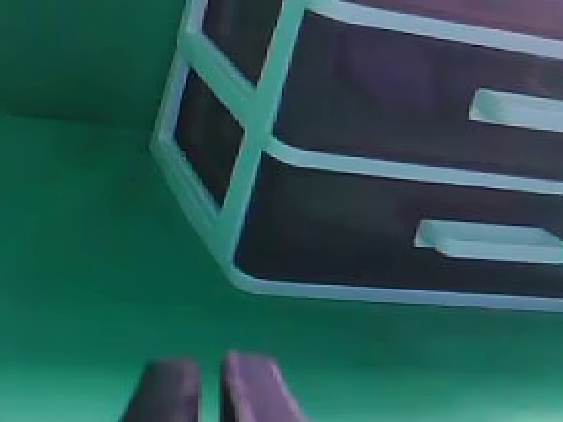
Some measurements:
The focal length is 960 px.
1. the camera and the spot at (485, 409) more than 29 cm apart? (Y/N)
Y.
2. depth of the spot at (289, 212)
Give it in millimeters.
610 mm.
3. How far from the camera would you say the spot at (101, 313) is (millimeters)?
550 mm.
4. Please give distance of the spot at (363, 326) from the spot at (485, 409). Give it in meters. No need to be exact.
0.09 m.
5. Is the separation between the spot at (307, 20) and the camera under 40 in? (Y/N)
Y.
